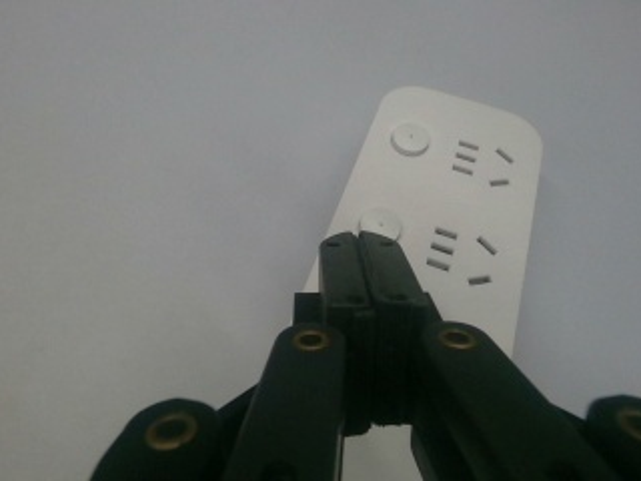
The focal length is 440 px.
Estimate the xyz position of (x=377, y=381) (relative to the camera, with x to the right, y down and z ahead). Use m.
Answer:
(0.010, 0.025, 0.076)

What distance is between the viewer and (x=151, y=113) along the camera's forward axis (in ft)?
0.688

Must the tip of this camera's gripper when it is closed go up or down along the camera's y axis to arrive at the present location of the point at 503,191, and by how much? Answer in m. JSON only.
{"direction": "up", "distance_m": 0.024}

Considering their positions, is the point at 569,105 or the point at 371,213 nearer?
the point at 371,213

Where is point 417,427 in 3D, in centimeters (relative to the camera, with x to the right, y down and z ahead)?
(1.6, 3.2, 7.4)

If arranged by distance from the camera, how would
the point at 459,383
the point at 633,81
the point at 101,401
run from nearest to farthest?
the point at 459,383
the point at 101,401
the point at 633,81

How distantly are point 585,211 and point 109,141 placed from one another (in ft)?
0.729

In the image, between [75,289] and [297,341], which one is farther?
[75,289]

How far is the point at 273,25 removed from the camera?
246 millimetres

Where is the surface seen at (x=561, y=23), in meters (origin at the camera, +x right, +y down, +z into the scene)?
(0.146, -0.132, 0.266)

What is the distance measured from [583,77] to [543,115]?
43 millimetres

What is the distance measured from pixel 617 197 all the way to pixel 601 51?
4.17 inches

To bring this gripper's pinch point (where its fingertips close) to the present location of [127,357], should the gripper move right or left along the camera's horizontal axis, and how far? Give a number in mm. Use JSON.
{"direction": "left", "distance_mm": 76}

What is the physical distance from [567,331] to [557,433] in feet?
0.461

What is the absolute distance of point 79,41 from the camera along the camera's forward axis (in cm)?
23.0

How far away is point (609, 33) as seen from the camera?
0.264 meters

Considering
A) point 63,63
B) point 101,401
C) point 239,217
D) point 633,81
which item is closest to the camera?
point 101,401

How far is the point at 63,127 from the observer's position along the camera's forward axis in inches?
7.95

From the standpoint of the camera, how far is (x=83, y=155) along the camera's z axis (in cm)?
19.5

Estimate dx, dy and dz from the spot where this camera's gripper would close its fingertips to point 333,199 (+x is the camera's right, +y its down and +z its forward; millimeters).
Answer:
(0, -25, 81)

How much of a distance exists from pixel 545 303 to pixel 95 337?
176mm

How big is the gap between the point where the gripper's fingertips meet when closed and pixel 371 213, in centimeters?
4.4

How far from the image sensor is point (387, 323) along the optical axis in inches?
2.95

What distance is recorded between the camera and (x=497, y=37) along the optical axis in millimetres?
255

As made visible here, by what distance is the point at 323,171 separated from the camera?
20.0 centimetres

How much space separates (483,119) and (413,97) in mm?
30

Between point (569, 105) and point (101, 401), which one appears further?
point (569, 105)
